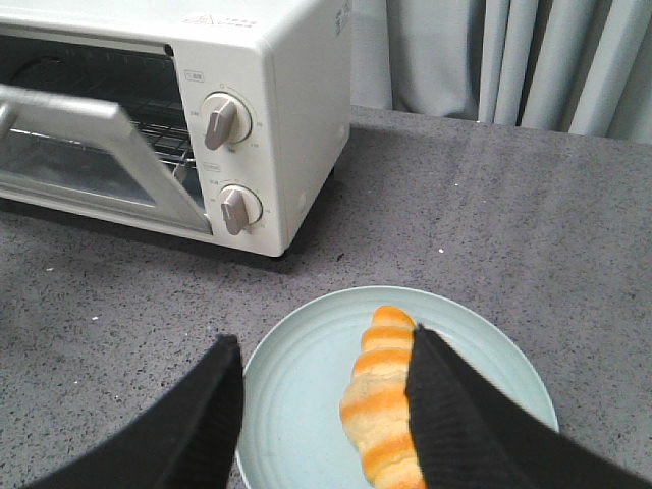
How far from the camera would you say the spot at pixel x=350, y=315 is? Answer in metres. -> 0.386
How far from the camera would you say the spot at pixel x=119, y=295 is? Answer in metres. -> 0.417
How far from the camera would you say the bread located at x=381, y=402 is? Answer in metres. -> 0.299
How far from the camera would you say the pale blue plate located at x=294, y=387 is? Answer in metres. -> 0.346
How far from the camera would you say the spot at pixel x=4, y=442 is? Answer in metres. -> 0.323
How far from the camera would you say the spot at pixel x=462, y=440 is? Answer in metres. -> 0.079
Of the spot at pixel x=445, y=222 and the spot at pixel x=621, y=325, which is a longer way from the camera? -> spot at pixel x=445, y=222
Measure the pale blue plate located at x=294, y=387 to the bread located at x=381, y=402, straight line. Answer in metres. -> 0.073
